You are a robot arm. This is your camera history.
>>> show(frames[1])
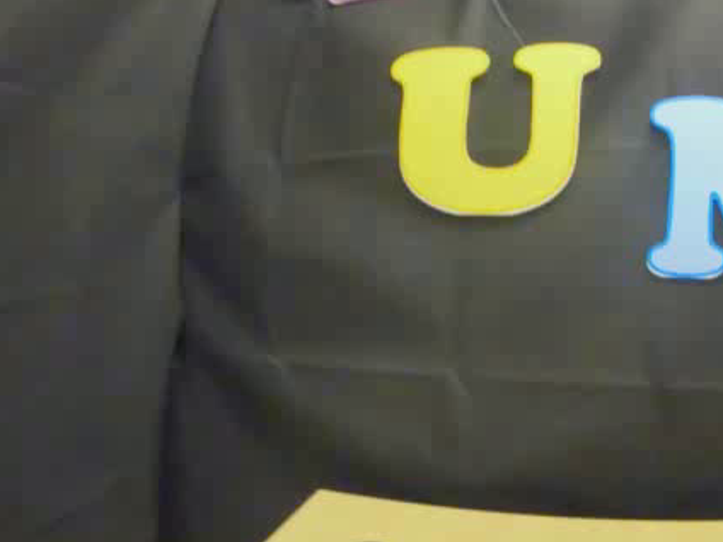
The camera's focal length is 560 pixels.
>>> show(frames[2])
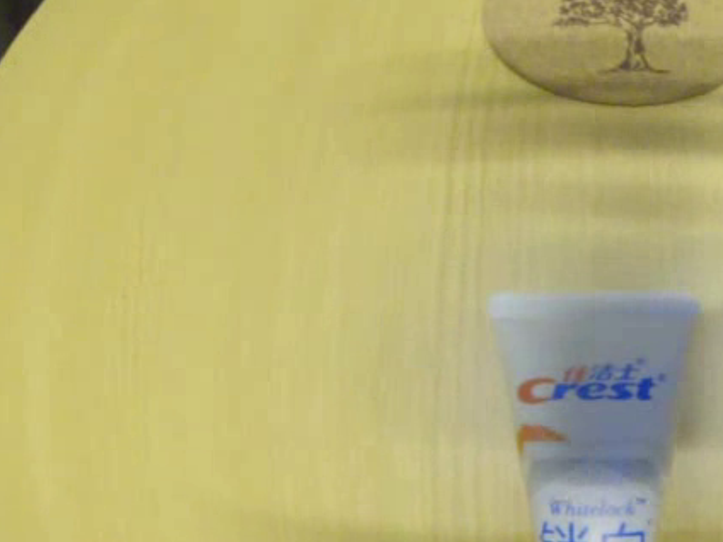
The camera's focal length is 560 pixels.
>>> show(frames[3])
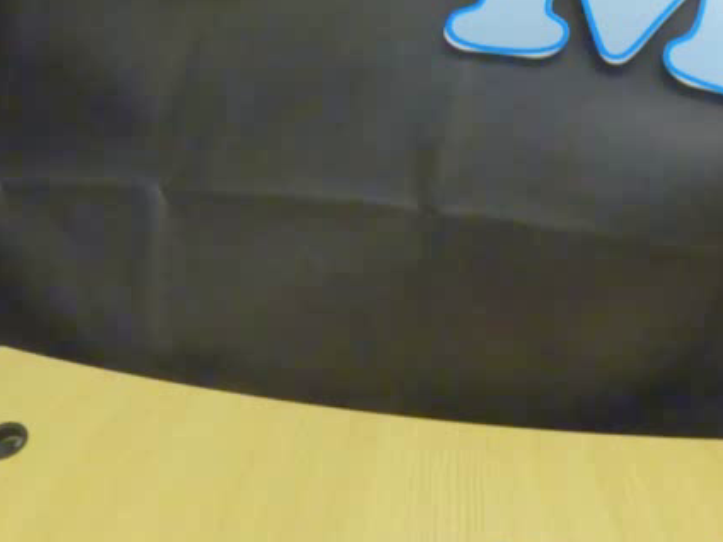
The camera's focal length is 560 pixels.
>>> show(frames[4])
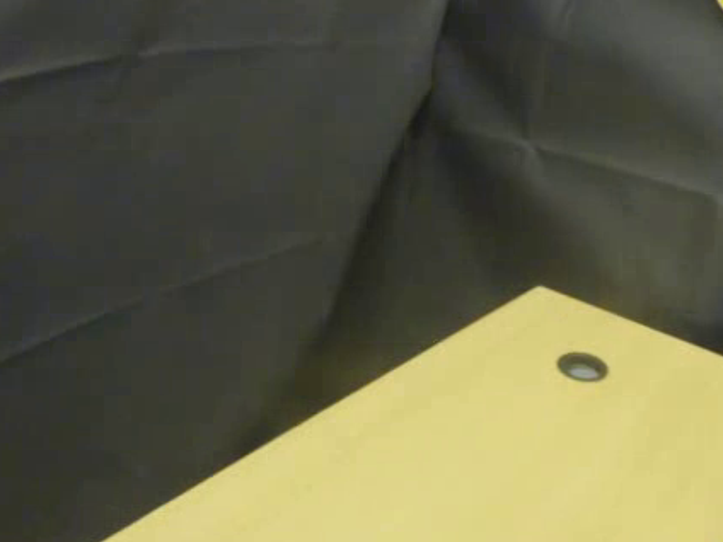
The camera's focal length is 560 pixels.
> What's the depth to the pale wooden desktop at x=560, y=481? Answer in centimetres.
39.2
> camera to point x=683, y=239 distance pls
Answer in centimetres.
73.2
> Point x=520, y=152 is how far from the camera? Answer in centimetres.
94.3
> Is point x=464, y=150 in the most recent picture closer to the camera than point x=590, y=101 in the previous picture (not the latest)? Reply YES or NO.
NO.
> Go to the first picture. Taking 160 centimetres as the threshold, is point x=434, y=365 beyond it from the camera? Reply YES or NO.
NO.
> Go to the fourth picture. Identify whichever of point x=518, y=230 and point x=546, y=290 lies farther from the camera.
point x=518, y=230
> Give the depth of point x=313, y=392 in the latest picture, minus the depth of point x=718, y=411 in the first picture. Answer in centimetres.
37.4
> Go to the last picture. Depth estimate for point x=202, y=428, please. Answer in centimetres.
97.1
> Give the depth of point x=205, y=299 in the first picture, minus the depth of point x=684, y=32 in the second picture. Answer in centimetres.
111.6
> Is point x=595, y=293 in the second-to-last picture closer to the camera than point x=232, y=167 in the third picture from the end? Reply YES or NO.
NO.
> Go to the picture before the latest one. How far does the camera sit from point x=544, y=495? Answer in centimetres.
40.8
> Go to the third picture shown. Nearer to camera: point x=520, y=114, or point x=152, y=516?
point x=152, y=516
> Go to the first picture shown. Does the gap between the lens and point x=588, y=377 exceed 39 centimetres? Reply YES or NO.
YES.
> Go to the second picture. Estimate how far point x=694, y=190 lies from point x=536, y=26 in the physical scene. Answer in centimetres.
9.0
